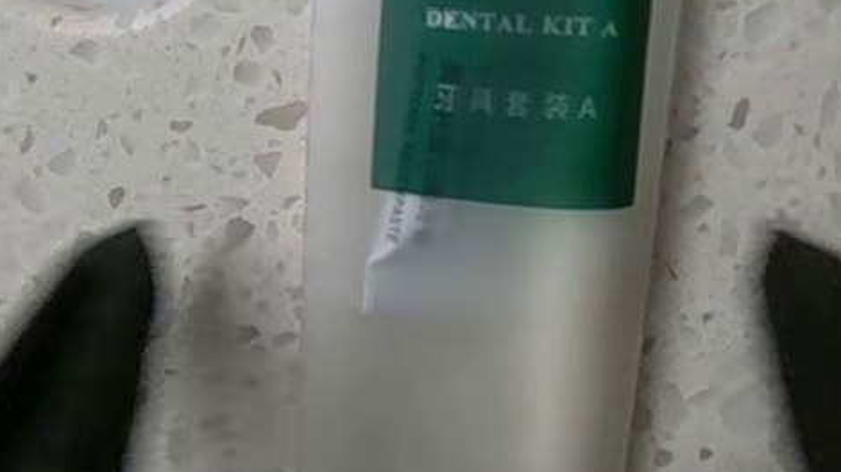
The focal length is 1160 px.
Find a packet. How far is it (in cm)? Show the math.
Location: (491, 417)
Endpoints: (304, 285), (649, 294)
Apparent size = sqrt((649 - 304)^2 + (294 - 285)^2) = 345 px
Physical size: about 3.6 cm
Distance = focal length * physical size / apparent size = 1160 * 3.6 / 345 = 12.1 cm
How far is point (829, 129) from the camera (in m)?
0.124
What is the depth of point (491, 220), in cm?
11.6
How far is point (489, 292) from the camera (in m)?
0.119
